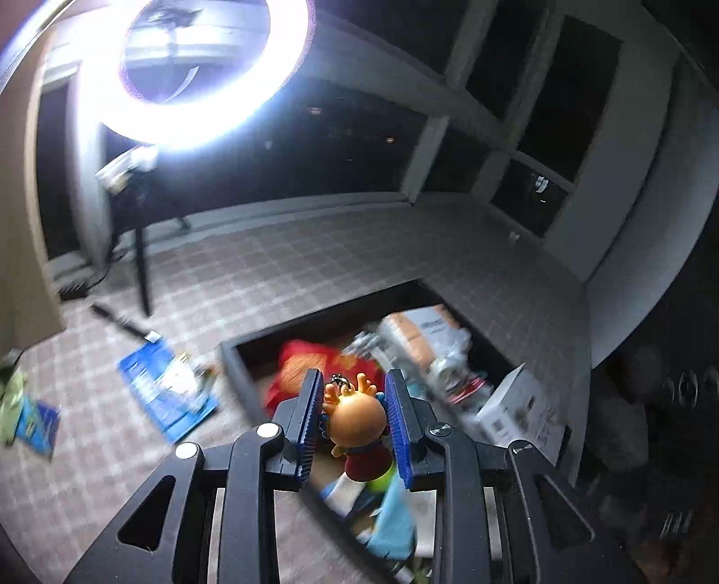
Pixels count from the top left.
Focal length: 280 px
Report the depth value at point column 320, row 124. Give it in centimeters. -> roughly 52.0 centimeters
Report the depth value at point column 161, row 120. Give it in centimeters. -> roughly 20.4 centimeters
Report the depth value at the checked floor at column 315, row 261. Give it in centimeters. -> roughly 48.7 centimeters
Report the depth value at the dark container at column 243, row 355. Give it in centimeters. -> roughly 27.3 centimeters
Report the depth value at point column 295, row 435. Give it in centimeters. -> roughly 7.3 centimeters
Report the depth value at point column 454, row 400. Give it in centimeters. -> roughly 28.2 centimeters
